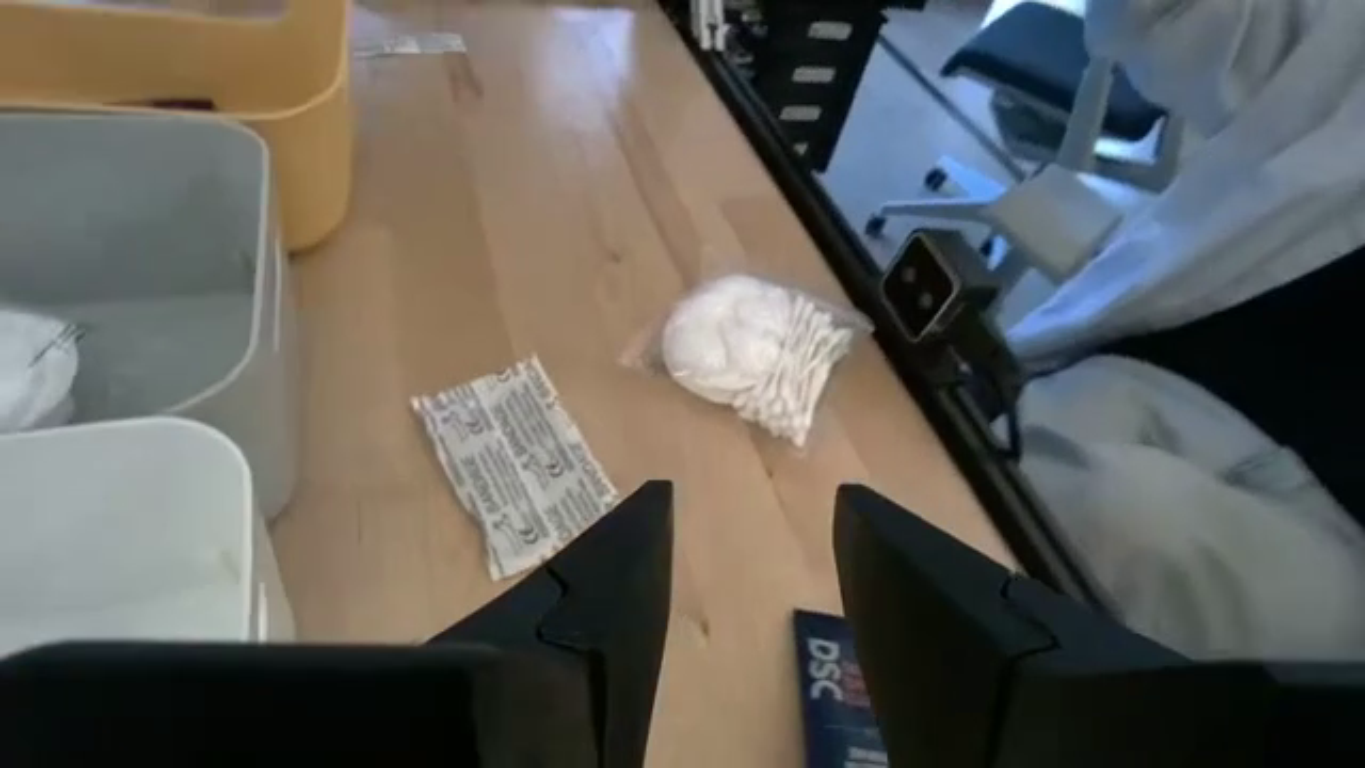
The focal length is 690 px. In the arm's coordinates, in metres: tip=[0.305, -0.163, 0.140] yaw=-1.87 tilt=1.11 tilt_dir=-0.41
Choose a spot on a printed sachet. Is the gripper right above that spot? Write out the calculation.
Printed sachet: at (508, 457)
Spot straight below the gripper: (624, 767)
Gap right in the image ≈ -0.054 m
Gap up in the image ≈ 0.109 m
Image right, in the arm's axes = (cos(yaw), sin(yaw)) = (cos(-1.87), sin(-1.87)) = (-0.295, -0.956)
Image up, in the arm's axes = (-sin(yaw), cos(yaw)) = (0.956, -0.295)
Move = gap right × image right + gap up × image up = -0.054 × (-0.295, -0.956) + 0.109 × (0.956, -0.295) = (0.120, 0.019) m
New position = tip + move = (0.305, -0.163) + (0.120, 0.019) = (0.425, -0.144) m
Length of the move = √(0.120² + 0.019²) = 0.121 m
Lined up (within 0.02 m)? 0.121 ≥ 0.02, so no
